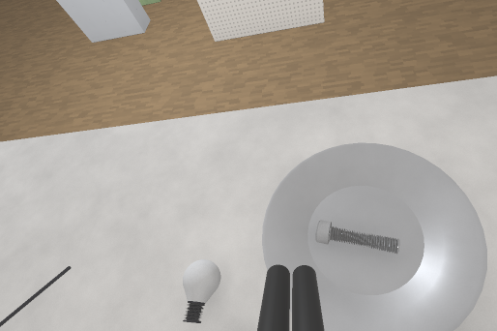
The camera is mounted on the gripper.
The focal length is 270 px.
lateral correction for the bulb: left by 7.0 cm
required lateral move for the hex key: left
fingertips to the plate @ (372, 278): 10.6 cm
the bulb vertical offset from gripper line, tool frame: down by 4.8 cm
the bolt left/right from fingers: right by 5.6 cm
